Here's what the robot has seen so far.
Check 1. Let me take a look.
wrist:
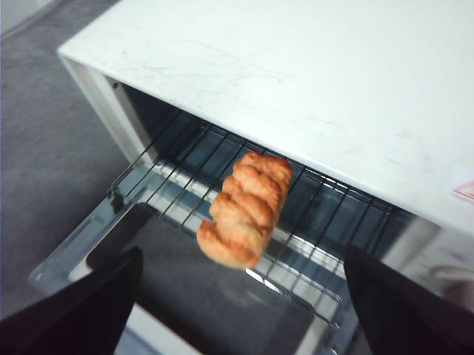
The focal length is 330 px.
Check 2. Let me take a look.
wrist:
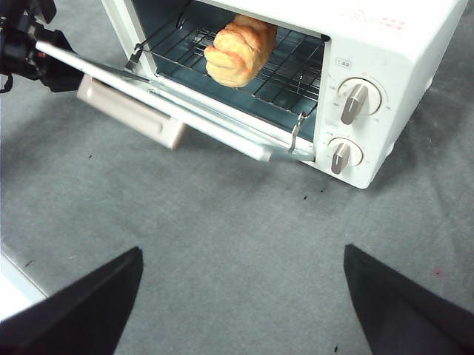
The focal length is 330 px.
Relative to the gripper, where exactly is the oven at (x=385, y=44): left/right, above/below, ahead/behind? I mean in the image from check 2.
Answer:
right: 3.9 inches, up: 2.9 inches, forward: 5.9 inches
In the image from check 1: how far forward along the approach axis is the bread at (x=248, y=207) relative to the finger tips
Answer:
approximately 5.0 inches
